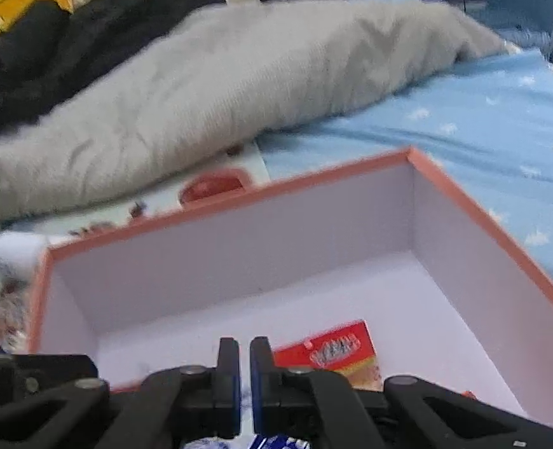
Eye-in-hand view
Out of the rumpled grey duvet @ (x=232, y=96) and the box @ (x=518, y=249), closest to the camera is the box.
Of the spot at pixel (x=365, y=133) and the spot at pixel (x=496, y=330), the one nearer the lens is the spot at pixel (x=496, y=330).
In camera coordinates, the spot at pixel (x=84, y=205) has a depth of 60.3 cm.
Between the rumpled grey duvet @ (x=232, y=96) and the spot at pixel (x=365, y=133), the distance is 18.8 cm.
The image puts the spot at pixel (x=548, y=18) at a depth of 131.6 cm.
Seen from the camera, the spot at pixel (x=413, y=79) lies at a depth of 73.2 cm.
